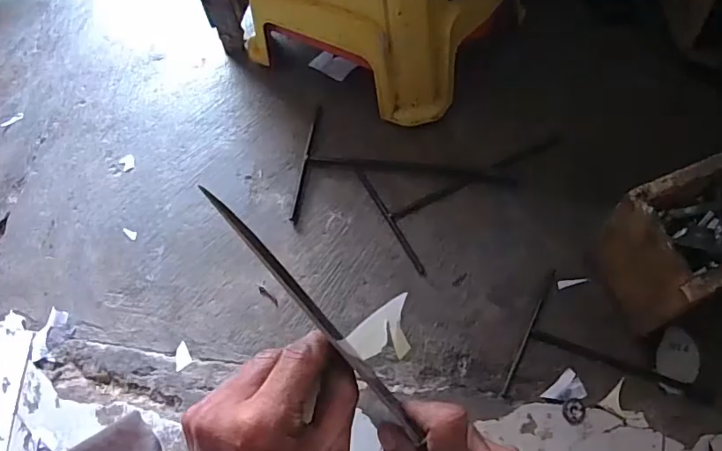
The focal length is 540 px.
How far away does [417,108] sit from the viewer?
75.9 centimetres

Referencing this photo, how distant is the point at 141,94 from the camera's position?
88.6 centimetres

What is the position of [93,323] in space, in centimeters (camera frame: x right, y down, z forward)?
(-38.7, 13.0, 70.5)

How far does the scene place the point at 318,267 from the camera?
2.299 ft

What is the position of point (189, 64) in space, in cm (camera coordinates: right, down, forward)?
(-30.0, -29.7, 90.8)

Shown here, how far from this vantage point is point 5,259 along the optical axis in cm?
76.9

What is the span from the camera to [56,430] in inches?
24.33

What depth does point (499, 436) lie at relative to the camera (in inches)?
23.16

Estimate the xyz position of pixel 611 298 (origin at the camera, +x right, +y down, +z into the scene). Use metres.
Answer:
(0.330, 0.086, 0.653)

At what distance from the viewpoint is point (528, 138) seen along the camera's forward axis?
2.561 feet

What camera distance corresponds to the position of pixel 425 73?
2.356ft

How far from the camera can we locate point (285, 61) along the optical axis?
2.908 ft
